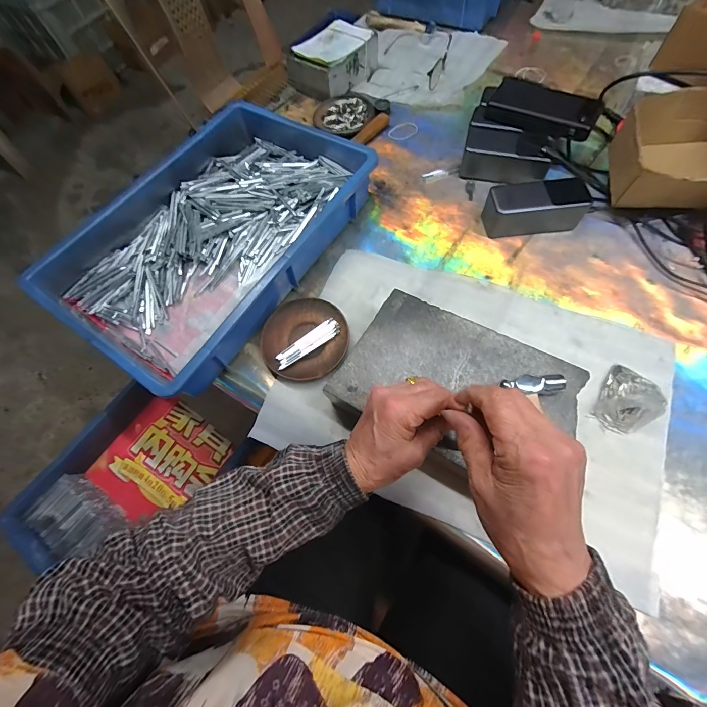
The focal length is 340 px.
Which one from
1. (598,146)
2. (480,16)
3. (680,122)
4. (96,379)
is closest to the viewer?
(680,122)

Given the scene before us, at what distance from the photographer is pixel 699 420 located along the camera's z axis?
0.379 m

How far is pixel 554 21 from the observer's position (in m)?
0.722

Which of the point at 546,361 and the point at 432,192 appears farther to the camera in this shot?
the point at 432,192

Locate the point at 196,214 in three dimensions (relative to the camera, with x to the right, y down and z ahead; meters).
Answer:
(-0.237, -0.209, 0.517)

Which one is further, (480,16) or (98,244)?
(480,16)

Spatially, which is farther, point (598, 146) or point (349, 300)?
point (598, 146)

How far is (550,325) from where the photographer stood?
44.2 cm

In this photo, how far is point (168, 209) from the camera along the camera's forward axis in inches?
20.78

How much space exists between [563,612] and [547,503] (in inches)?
2.39

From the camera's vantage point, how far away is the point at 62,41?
126.4 centimetres

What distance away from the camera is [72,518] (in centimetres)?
62.1

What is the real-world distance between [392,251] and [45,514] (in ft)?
2.506

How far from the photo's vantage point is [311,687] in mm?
258

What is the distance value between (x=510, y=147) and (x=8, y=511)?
1023 millimetres

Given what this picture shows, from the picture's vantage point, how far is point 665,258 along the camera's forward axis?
0.471 m

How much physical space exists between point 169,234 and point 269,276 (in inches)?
8.46

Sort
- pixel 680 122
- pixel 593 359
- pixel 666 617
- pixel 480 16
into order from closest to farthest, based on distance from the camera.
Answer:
pixel 666 617 → pixel 593 359 → pixel 680 122 → pixel 480 16

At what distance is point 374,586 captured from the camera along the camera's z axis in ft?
1.470

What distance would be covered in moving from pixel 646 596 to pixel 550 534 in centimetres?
24.5

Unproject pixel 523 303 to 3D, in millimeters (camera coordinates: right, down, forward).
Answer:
(225, -66, 454)

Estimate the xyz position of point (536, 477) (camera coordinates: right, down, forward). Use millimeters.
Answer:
(98, 67, 185)

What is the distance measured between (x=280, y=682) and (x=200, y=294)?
0.442m
